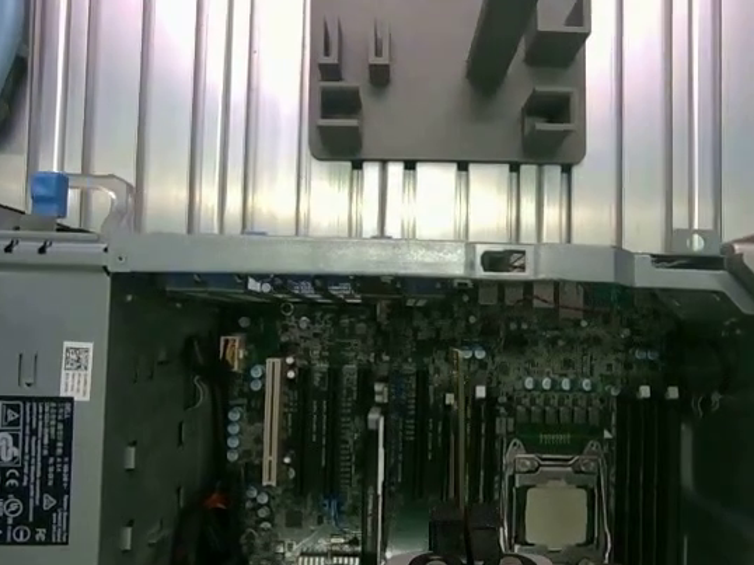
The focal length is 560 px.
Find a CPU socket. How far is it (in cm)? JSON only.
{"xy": [555, 513], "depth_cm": 38.5}
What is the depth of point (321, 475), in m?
0.39
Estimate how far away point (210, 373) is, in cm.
33.8
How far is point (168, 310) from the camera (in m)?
0.30
